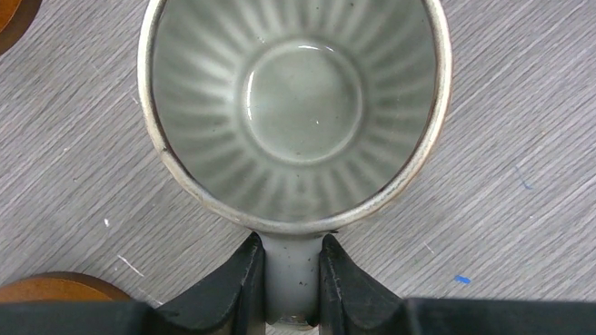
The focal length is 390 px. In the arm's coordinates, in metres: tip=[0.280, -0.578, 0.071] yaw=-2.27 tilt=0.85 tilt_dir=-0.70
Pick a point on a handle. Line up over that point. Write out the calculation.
Handle: pixel (290, 251)
Where the gripper would land: (290, 242)
Error right in the picture ≈ 0.001 m
Error up in the picture ≈ 0.002 m
Picture right, in the arm's axes = (cos(yaw), sin(yaw)) = (cos(-2.27), sin(-2.27)) = (-0.644, -0.765)
Picture up, in the arm's axes = (-sin(yaw), cos(yaw)) = (0.765, -0.644)
Move = error right * picture right + error up * picture up = 0.001 * (-0.644, -0.765) + 0.002 * (0.765, -0.644) = (0.001, -0.002) m
Target = tip + move = (0.280, -0.578) + (0.001, -0.002) = (0.281, -0.580) m
Distance to move = sqrt(0.001^2 + (-0.002)^2) = 0.002 m
Already lined up (within 0.02 m)? 0.002 < 0.02, so yes
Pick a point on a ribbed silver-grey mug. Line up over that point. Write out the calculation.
Ribbed silver-grey mug: pixel (295, 64)
Where the gripper would land: (290, 242)
Error right in the picture ≈ 0.002 m
Error up in the picture ≈ 0.066 m
Picture right, in the arm's axes = (cos(yaw), sin(yaw)) = (cos(-2.27), sin(-2.27)) = (-0.644, -0.765)
Picture up, in the arm's axes = (-sin(yaw), cos(yaw)) = (0.765, -0.644)
Move = error right * picture right + error up * picture up = 0.002 * (-0.644, -0.765) + 0.066 * (0.765, -0.644) = (0.049, -0.044) m
Target = tip + move = (0.280, -0.578) + (0.049, -0.044) = (0.329, -0.622) m
Distance to move = sqrt(0.049^2 + (-0.044)^2) = 0.066 m
Already lined up (within 0.02 m)? 0.066 >= 0.02, so no
